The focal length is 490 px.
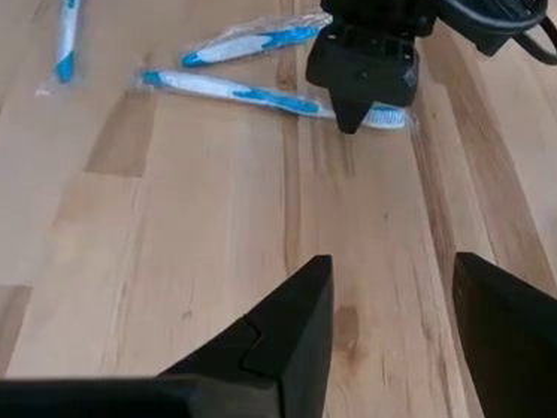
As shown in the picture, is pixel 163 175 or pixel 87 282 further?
pixel 163 175

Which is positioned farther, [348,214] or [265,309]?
[348,214]

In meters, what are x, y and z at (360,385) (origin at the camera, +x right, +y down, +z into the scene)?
(0.043, 0.091, 0.250)

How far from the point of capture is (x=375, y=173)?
33.0 cm

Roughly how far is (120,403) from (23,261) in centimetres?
24.8

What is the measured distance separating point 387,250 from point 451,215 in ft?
0.20

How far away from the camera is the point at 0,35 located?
33.8cm

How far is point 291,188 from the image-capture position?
31.2 cm

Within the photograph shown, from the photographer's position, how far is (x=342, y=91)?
0.978 ft

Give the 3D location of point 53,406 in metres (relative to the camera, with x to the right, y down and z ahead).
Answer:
(-0.016, 0.014, 0.038)

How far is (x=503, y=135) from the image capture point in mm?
380

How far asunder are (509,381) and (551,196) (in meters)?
0.33

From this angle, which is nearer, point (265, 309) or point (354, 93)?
point (265, 309)

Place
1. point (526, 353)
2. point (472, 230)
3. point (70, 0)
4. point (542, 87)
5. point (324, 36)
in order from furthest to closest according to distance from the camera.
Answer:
point (542, 87) → point (70, 0) → point (472, 230) → point (324, 36) → point (526, 353)

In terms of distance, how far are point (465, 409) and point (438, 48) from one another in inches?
12.51

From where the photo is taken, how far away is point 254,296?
0.877 ft

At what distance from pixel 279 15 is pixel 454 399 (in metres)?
0.33

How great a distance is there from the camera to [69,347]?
24.0cm

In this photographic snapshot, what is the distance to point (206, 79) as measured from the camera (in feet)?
1.12

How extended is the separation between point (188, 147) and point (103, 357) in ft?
0.44

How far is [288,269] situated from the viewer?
0.917 ft

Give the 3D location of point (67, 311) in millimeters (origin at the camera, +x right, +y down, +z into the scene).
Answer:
(-98, 48, 248)

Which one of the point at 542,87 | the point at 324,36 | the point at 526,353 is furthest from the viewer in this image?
the point at 542,87
